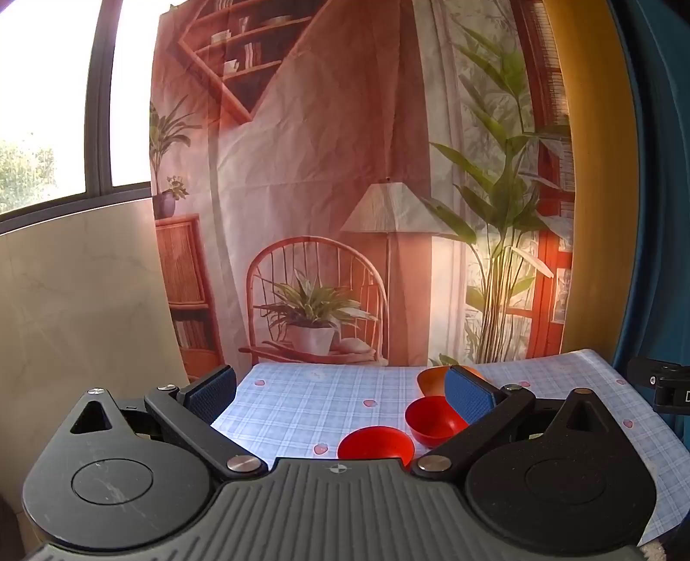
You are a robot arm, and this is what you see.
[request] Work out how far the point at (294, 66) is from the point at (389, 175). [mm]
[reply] 392 mm
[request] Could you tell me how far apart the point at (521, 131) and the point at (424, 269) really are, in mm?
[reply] Roughly 438 mm.
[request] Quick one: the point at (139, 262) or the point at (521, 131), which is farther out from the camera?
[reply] The point at (139, 262) is more distant.
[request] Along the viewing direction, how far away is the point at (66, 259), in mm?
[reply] 793 mm, roughly.
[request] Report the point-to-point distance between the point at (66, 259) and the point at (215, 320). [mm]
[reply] That's roughly 591 mm.
